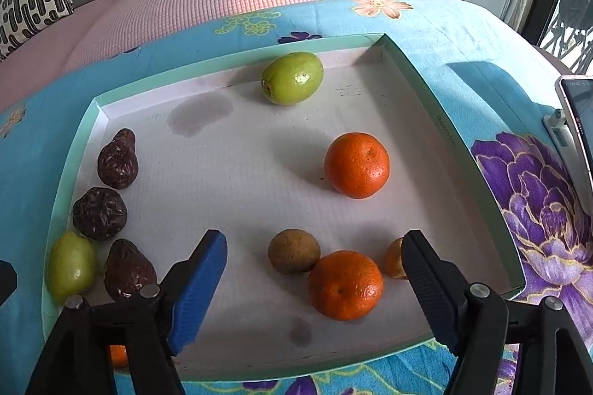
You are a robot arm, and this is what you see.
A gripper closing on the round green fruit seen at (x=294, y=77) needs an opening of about 2 inches.
